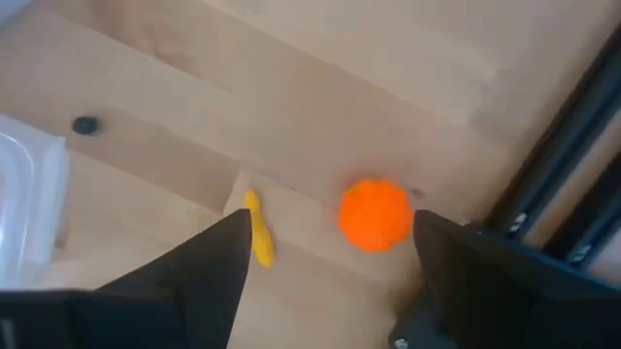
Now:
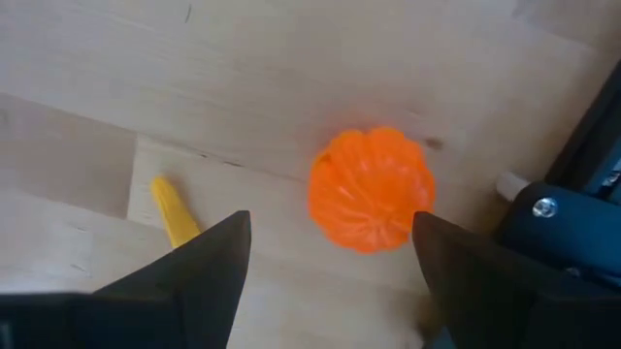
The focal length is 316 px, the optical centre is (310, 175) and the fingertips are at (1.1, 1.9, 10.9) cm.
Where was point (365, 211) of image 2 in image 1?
[371, 227]
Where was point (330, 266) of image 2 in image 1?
[342, 262]
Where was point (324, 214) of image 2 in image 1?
[347, 226]
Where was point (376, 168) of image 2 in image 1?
[380, 203]
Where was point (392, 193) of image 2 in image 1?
[388, 219]
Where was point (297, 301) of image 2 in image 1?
[316, 285]
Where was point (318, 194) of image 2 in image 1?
[345, 214]
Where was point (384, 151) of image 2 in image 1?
[386, 194]
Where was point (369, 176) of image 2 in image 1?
[375, 208]
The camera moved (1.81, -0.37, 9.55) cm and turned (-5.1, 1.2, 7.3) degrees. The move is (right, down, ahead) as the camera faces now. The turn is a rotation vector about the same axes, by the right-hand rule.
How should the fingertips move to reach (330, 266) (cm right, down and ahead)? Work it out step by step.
Match in image 1: (342, 262)
Lens distortion: small
With the camera's turn undone = (342, 262) rotated by (5.1, -1.2, -7.3) degrees = (344, 228)
Shift in y = 228 - 266 = -38 px
Pixels from centre = 228 - 175 = 53 px
Depth = (focal length * move down - pixels from centre * move ahead) / shift = (316 * (-0.37) - 53 * 9.55) / (-38) = (-116.92 - 506.15) / (-38) = -623.07 / (-38) = 16.4 cm
Right of the camera = (x - centre x) * depth / focal length = (330 - 310) * 16.4 / 316 = 1.0 cm
Down from the camera = (y - centre y) * depth / focal length = (266 - 175) * 16.4 / 316 = 4.7 cm
From the fingertips = (right, down, depth) - fingertips = (1.0, 4.7, 16.4) - (1.1, 1.9, 10.9) = (-0.1, 2.8, 5.5) cm
If I closed now, would that point be between the fingertips? no
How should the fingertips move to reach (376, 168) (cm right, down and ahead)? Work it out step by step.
Match in image 1: (380, 203)
Lens distortion: small
With the camera's turn undone = (380, 203) rotated by (5.1, -1.2, -7.3) degrees = (374, 166)
Shift in x = 374 - 376 = -2 px, too small to triangulate
Depth by eye: about 11.9 cm
Right of the camera = (x - centre x) * depth / focal length = (376 - 310) * 11.9 / 316 = 2.5 cm
Down from the camera = (y - centre y) * depth / focal length = (168 - 175) * 11.9 / 316 = -0.3 cm
From the fingertips = (right, down, depth) - fingertips = (2.5, -0.3, 11.9) - (1.1, 1.9, 10.9) = (1.4, -2.2, 1.0) cm
If I closed now, would that point be between the fingertips? no
